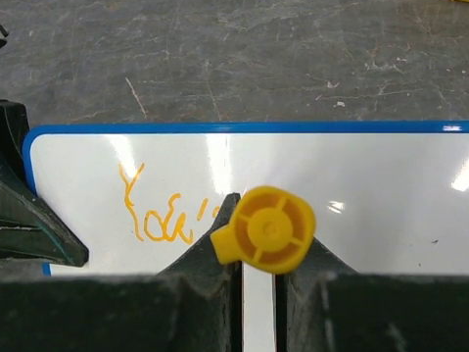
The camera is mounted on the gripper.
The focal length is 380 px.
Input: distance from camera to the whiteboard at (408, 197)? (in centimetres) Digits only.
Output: 19.7
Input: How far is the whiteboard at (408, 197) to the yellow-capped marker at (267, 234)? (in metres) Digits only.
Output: 0.139
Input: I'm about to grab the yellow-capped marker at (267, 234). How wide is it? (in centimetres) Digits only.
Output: 1.8
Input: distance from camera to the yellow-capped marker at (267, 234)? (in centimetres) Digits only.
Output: 7.9
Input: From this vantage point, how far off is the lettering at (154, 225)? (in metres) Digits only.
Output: 0.243
